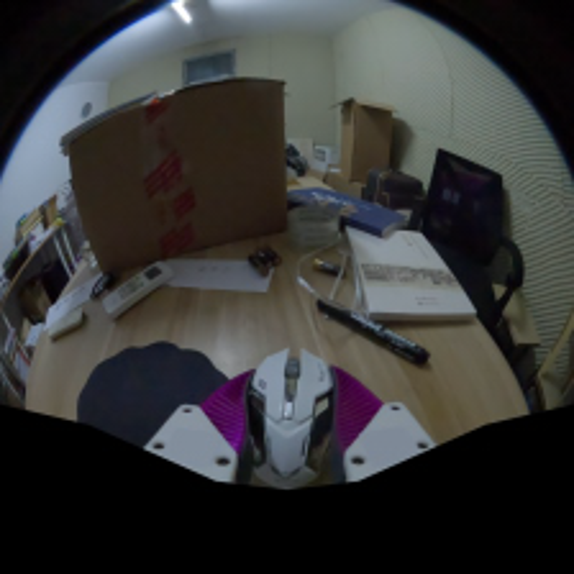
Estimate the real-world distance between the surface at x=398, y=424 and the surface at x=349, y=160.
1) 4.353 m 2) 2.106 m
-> 2
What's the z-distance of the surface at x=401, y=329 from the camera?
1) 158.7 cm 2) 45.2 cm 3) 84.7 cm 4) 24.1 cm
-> 4
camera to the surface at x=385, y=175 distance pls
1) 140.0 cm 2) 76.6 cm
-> 1
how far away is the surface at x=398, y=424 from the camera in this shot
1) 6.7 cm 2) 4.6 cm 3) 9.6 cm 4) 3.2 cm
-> 3
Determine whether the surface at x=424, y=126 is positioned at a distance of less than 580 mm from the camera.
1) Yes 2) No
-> 2
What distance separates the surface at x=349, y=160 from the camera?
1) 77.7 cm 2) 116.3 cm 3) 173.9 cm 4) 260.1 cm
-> 3
